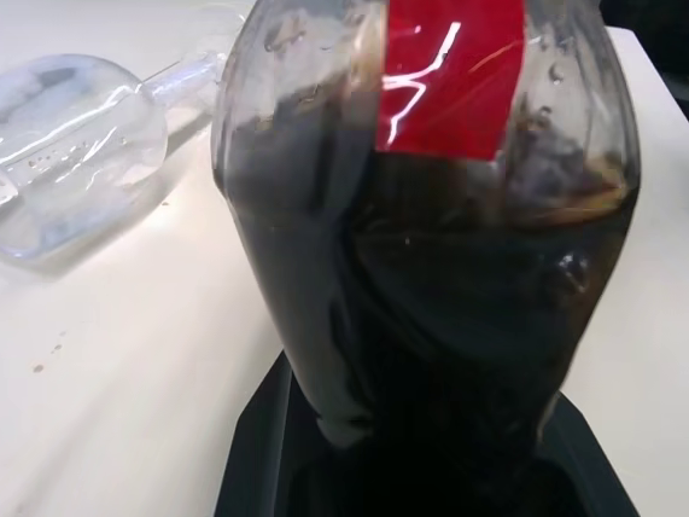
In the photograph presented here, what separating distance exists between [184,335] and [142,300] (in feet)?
0.10

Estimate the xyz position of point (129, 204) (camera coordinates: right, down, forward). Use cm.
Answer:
(-11.0, -2.8, 24.3)

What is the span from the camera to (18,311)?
0.20 m

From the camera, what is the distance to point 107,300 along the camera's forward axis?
0.20 meters

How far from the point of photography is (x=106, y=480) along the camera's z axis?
0.14 meters

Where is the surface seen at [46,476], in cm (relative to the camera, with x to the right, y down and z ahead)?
(-9.1, 6.6, 14.2)

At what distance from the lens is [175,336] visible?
18.5 centimetres

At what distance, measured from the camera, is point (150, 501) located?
5.39 inches

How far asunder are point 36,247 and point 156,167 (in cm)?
6.6

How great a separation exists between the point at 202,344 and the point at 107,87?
127 mm

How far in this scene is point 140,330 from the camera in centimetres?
18.8

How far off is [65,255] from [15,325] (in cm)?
4.3

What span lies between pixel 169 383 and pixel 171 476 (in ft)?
0.12

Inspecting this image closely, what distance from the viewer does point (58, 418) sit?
0.16 metres

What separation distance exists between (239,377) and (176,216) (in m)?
0.11

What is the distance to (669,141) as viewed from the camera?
326 mm

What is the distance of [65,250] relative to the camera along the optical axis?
22.5cm

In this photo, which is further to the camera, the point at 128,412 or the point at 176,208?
the point at 176,208

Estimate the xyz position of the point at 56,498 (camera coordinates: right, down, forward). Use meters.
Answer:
(-0.085, 0.071, 0.137)

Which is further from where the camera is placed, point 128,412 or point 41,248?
point 41,248
